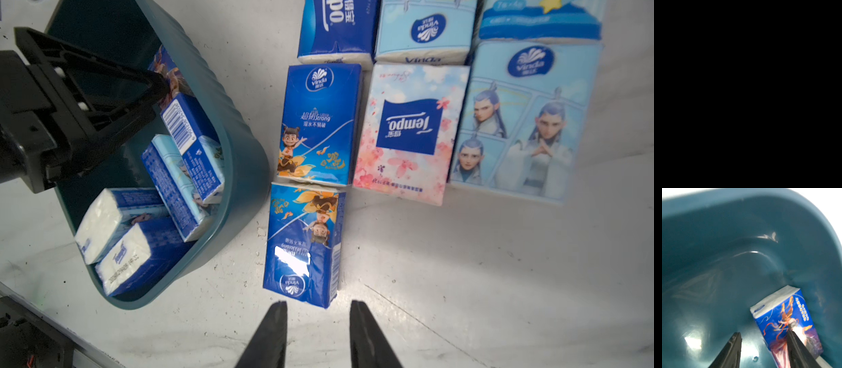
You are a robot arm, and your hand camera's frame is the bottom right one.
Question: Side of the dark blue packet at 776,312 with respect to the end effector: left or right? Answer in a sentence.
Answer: To line up with the dark blue packet at 776,312, the gripper must shift right.

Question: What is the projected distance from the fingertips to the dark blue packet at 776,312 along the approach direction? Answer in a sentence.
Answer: Projected onto the approach axis, the distance from the fingertips to the dark blue packet at 776,312 comes to 0.2 inches.

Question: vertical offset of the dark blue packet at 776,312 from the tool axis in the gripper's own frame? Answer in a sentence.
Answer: According to the wrist camera, the dark blue packet at 776,312 sits relative to the claw's center line at 0.9 inches up.

